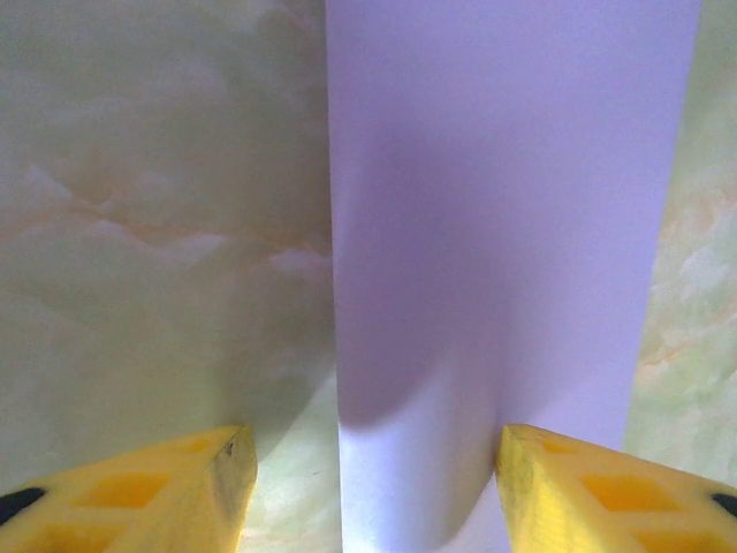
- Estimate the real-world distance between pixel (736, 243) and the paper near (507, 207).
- 83 mm
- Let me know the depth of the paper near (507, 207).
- 94 mm
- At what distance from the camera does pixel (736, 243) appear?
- 128 mm
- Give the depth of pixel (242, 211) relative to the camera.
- 80 mm
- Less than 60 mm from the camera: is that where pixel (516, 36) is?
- no
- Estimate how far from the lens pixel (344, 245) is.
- 87 mm
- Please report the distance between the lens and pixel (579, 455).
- 74 mm
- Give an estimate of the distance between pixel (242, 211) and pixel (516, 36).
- 61 mm
